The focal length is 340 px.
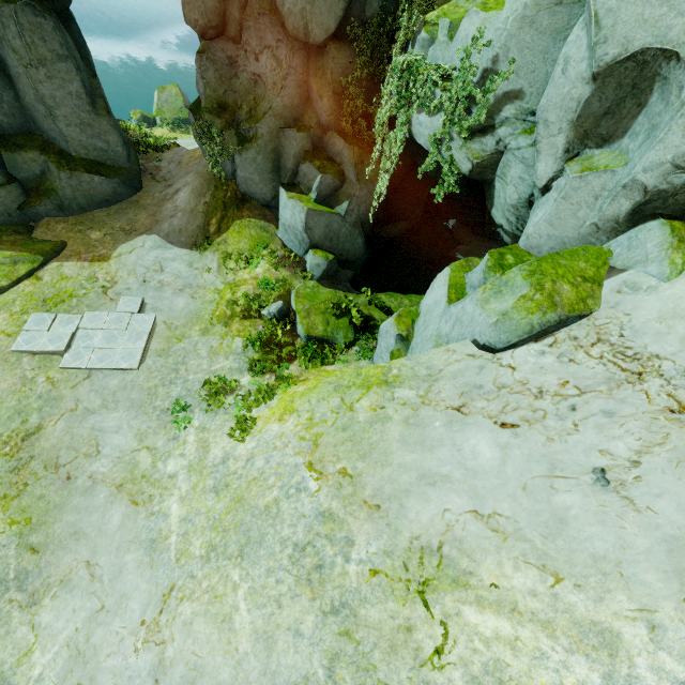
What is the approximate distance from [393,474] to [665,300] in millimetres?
5454

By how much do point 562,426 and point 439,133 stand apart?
22.9ft

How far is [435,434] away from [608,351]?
320 centimetres

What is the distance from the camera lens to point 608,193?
6.19 m

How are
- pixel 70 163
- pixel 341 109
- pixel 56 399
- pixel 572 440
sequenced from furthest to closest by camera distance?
pixel 70 163, pixel 341 109, pixel 56 399, pixel 572 440

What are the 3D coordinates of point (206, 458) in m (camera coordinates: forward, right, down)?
(9.41, -3.75, 3.19)

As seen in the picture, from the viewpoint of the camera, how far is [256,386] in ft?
36.9

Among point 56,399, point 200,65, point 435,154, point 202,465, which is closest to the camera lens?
point 435,154

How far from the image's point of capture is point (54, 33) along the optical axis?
1272cm

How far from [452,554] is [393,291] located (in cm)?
1180

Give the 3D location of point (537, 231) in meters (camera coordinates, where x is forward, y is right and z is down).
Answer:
(7.37, 4.20, -2.38)

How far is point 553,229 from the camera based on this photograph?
280 inches

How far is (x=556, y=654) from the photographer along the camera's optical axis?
4.39 meters

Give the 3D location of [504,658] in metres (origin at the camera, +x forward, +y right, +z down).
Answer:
(4.55, 2.15, 4.20)

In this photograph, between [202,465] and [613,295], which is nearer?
[613,295]

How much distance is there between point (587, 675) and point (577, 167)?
7.79 meters

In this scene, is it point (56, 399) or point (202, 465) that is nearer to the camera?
point (202, 465)

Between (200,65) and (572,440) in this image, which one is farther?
(200,65)

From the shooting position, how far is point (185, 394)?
446 inches

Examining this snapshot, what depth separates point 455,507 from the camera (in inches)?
218

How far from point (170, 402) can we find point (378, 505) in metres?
8.05

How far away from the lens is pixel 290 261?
14125mm

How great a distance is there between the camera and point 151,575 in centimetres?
780
